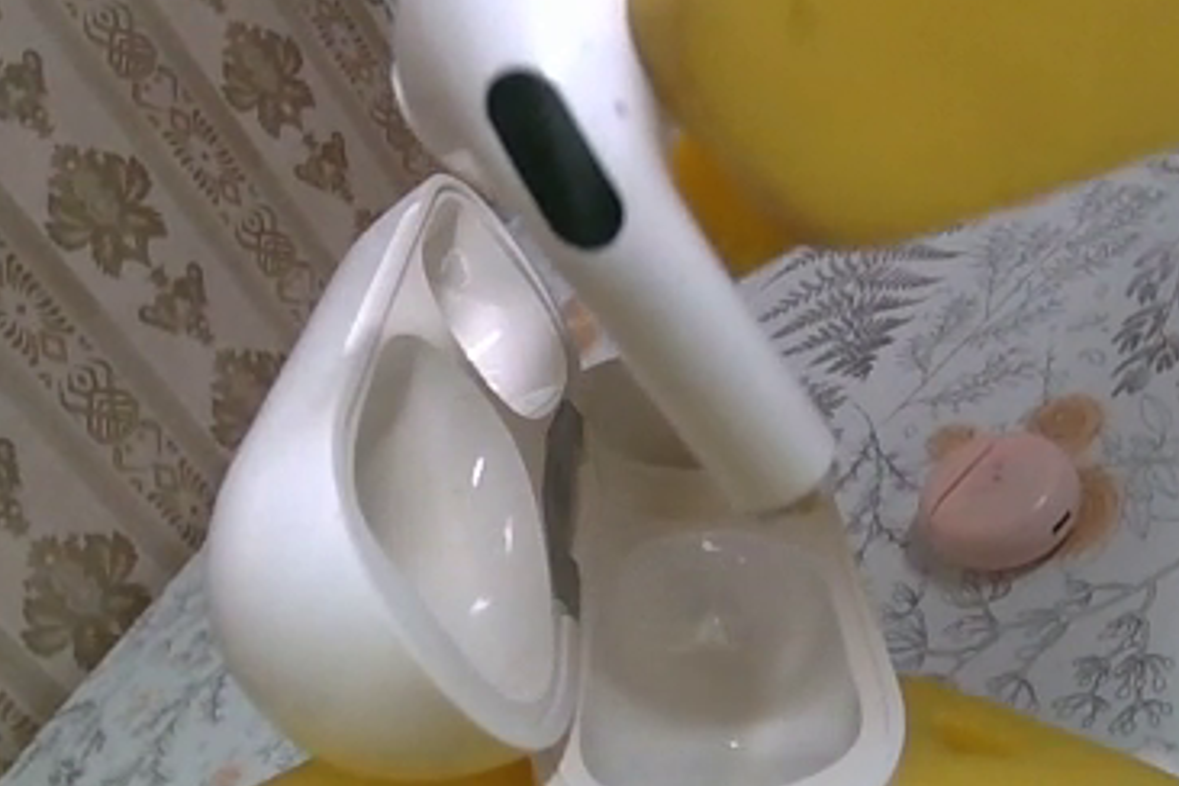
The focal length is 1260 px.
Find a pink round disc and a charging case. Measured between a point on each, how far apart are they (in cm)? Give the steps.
Pink round disc: pixel (1000, 494), depth ≈ 37.9 cm
Charging case: pixel (713, 752), depth ≈ 6.7 cm
Offset in the image plane ≈ 10.0 cm
Depth offset = 37.9 - 6.7 = 31.2 cm
Straight-line distance = √(offset in the image plane² + depth offset²) = √(10.0² + 31.2²) = 32.8 cm
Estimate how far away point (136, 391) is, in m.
0.647
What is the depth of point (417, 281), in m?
0.086
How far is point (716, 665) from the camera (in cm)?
6.9
